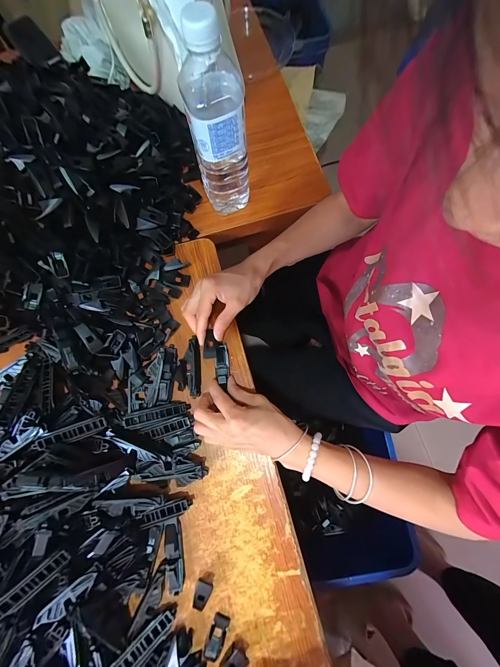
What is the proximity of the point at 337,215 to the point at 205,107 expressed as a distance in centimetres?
20.4

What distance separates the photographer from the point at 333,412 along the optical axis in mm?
479

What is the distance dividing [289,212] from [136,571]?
0.500 metres

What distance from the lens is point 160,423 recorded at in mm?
336

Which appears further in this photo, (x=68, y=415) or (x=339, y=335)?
(x=339, y=335)

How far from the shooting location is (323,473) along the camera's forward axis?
306 millimetres

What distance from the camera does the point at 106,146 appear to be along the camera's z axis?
0.364 m

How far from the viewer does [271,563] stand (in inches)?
12.38

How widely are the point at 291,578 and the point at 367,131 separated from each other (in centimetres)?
52.6

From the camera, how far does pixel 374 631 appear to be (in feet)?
2.343

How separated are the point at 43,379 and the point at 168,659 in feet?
1.148

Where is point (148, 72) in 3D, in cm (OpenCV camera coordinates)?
(-15.0, -38.5, 40.0)

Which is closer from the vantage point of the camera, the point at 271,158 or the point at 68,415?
the point at 68,415

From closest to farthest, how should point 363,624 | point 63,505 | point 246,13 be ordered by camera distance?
point 63,505, point 246,13, point 363,624

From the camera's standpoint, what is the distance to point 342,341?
16.92 inches

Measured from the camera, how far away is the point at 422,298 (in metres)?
0.254

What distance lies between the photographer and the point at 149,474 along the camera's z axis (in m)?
0.312

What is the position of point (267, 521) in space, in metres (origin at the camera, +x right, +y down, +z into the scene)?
(0.022, 0.230, 0.324)

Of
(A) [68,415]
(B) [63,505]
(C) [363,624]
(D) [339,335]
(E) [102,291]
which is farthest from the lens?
(C) [363,624]

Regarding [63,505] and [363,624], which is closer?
[63,505]

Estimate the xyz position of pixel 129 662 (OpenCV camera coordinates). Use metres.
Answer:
(-0.127, 0.347, 0.276)

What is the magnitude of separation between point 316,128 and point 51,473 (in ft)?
3.131

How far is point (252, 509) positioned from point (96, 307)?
0.334m
